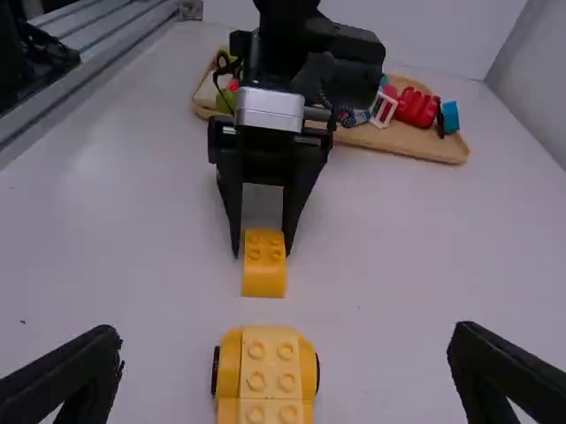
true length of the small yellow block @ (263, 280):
5.3cm
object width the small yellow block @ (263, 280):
3.0cm
